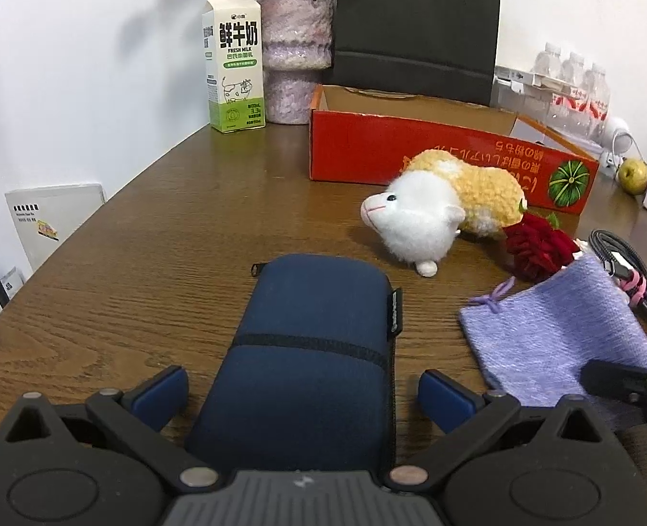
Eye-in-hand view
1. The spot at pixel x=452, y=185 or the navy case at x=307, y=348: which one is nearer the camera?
Pretty sure it's the navy case at x=307, y=348.
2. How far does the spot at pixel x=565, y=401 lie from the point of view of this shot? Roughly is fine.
8 centimeters or so.
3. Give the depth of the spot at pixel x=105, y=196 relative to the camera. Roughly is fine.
About 77 centimeters.
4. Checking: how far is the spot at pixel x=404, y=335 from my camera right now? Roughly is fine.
Maybe 18 centimeters.
